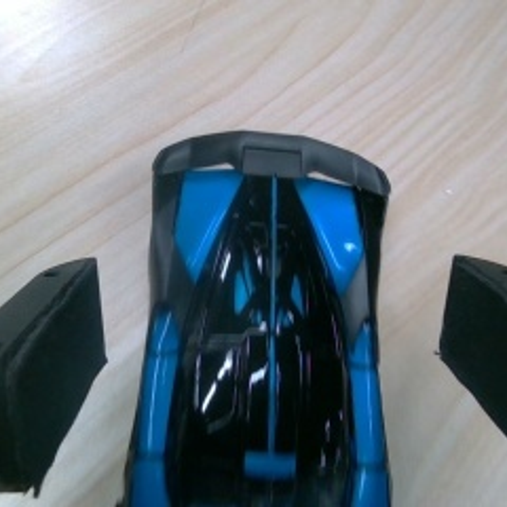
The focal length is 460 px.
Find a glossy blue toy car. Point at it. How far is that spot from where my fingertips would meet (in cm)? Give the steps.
Where the fingertips would meet: pixel (267, 284), depth ≈ 11.4 cm
Glossy blue toy car: pixel (256, 434), depth ≈ 10.6 cm
Ahead = object depth - fingertip depth = 10.6 - 11.4 = -0.8 cm
Right of the fingertips ≈ -0.3 cm
Down from the fingertips ≈ 3.4 cm
Distance = √(ahead² + right² + down²) = √((-0.8)² + (-0.3)² + 3.4²) = 3.5 cm
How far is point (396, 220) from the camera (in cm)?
16.7
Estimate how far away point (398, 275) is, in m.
0.16
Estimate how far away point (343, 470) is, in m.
0.11
